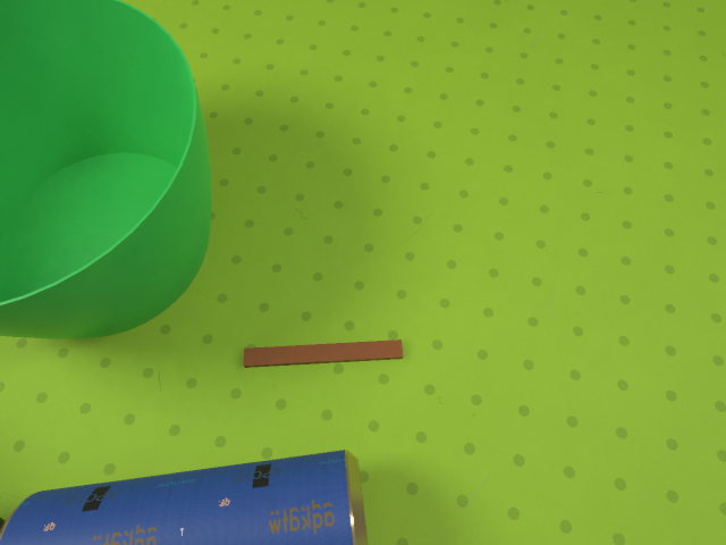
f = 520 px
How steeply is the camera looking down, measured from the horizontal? 66 degrees.
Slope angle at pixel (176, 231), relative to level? 81 degrees.
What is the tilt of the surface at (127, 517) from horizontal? 26 degrees.
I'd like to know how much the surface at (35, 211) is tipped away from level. 0 degrees.
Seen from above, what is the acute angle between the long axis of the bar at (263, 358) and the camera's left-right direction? 3 degrees.
